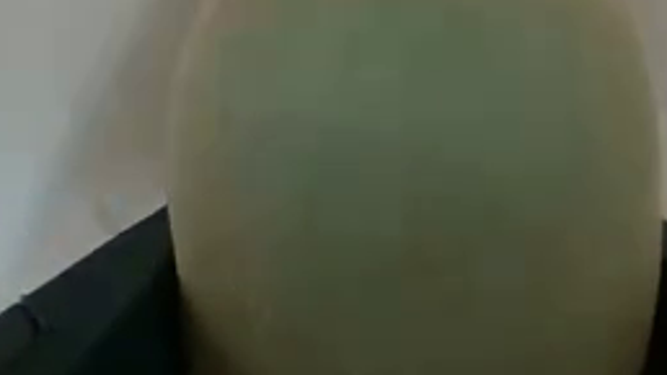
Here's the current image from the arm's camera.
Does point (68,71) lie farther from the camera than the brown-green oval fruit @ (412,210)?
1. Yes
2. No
1
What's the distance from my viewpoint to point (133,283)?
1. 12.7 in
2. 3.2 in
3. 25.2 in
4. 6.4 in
2
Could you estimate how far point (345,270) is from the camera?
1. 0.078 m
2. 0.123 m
1
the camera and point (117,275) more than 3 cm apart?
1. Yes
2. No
1
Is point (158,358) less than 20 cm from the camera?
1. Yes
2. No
1
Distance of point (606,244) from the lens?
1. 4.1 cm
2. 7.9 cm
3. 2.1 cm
2
